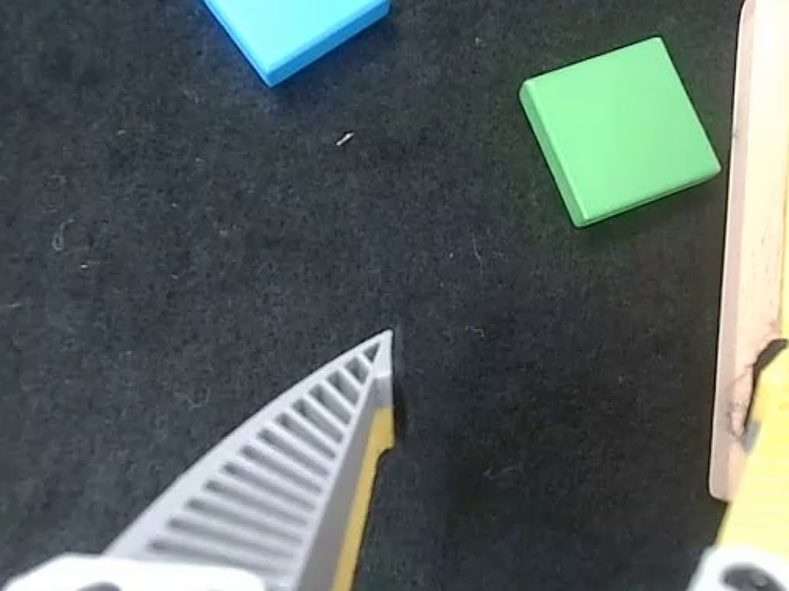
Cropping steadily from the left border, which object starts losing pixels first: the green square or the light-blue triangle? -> the light-blue triangle
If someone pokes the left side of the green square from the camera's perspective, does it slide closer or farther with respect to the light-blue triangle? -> farther
